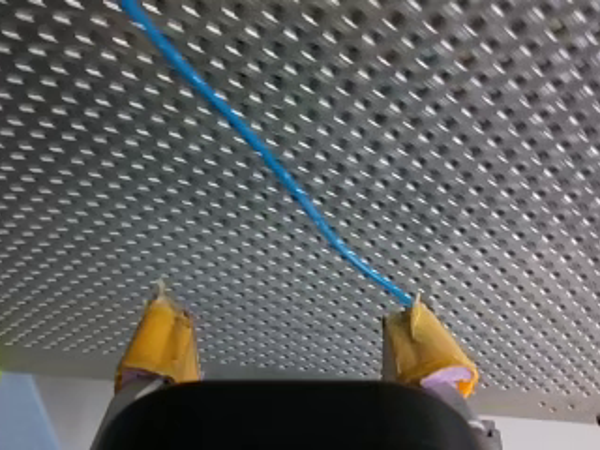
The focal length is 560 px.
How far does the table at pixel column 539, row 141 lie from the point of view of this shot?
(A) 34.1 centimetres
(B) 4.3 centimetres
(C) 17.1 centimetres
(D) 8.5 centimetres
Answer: A
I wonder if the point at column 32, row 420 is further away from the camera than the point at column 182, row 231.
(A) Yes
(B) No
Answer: A
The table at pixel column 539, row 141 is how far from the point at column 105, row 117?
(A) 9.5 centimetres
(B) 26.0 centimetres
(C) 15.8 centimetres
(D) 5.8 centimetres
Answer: B
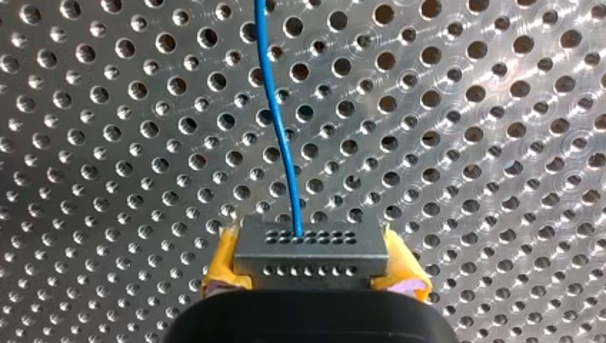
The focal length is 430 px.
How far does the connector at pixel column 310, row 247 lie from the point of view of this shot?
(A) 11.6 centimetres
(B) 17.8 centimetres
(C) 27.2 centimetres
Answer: A
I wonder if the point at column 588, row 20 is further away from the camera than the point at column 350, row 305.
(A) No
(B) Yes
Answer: B
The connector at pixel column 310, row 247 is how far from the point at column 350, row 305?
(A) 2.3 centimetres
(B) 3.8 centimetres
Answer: B
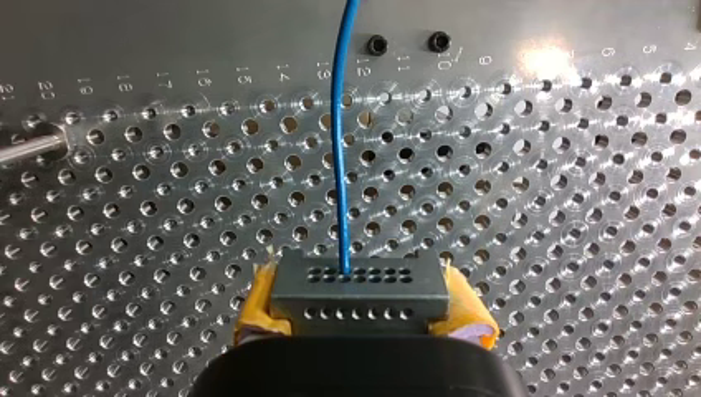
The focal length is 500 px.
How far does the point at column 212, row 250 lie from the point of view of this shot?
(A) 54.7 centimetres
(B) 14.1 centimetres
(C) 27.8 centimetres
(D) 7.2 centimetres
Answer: C
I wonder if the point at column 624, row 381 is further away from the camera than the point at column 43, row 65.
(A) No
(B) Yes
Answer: B
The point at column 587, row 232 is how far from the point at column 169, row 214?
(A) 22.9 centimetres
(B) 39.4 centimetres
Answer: A
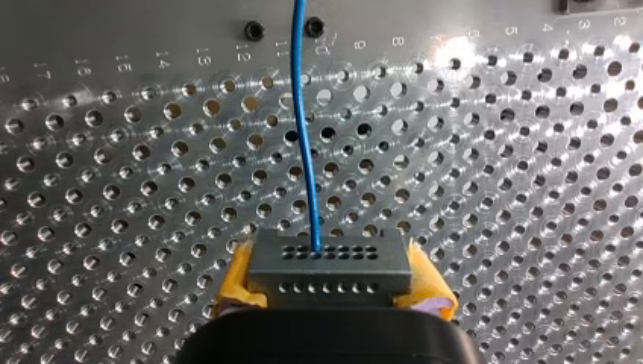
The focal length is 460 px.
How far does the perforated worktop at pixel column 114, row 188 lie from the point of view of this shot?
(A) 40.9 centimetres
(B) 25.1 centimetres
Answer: B
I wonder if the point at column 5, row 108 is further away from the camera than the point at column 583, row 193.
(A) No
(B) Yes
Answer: A
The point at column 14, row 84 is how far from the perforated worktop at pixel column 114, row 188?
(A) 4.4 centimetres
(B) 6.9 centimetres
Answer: B
